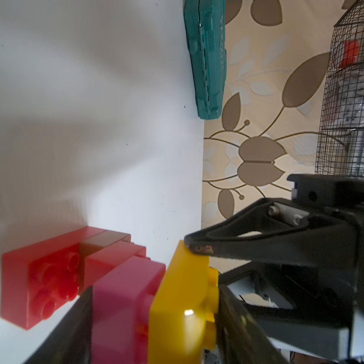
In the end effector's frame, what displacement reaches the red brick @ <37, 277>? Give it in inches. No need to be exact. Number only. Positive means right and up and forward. -2, 0, 0
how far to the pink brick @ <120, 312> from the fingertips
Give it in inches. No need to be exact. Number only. 1
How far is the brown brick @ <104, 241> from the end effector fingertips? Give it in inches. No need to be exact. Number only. 2
